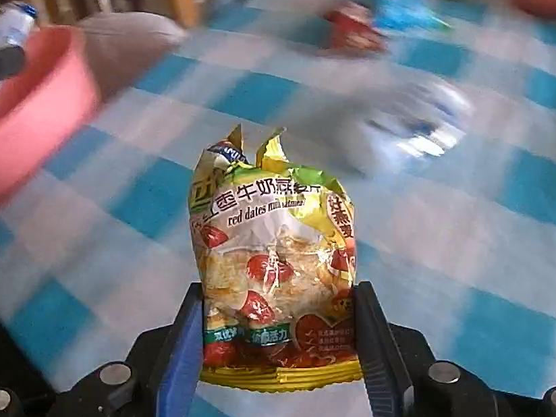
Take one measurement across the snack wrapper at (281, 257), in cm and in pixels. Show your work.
Actual size ≈ 4.4 cm
Opposite edges: (197, 261), (354, 254)
Size in the image = √((354 - 197)² + (261 - 254)²) = 157 px
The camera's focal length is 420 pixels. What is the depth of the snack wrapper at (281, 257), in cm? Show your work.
Depth = focal length · actual size / size in the image = 420 · 4.4 / 157 = 11.8 cm
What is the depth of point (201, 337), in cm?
10.3
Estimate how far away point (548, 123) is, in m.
0.261
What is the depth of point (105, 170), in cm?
28.9
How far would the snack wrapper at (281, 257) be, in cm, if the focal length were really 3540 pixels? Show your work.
Depth = focal length · actual size / size in the image = 3540 · 4.4 / 157 = 99.2 cm
